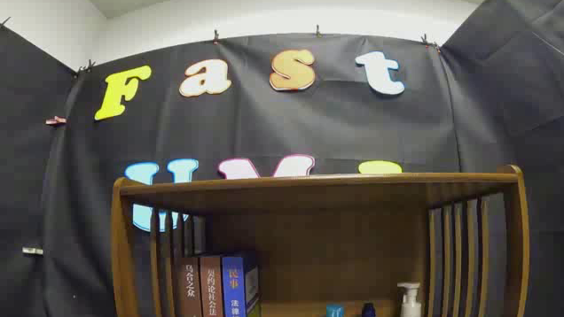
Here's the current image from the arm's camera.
Estimate the distance from the camera to the cabinet seen at (519, 269). Use a full sentence.

In camera coordinates, the cabinet seen at (519, 269) has a depth of 27.4 centimetres.

In terms of distance from the camera, by what margin does the point at (167, 243) exceed the point at (356, 190)? Use a full sentence.

Subtracting the depth of the point at (356, 190) from that of the point at (167, 243) gives 9.2 centimetres.

Give the depth of the point at (364, 122) relative to the camera. Use a full sentence.

Seen from the camera, the point at (364, 122) lies at a depth of 110.1 centimetres.

depth from camera for the point at (186, 237)
Use a full sentence.

The distance from the camera to the point at (186, 237) comes out to 59.7 centimetres.

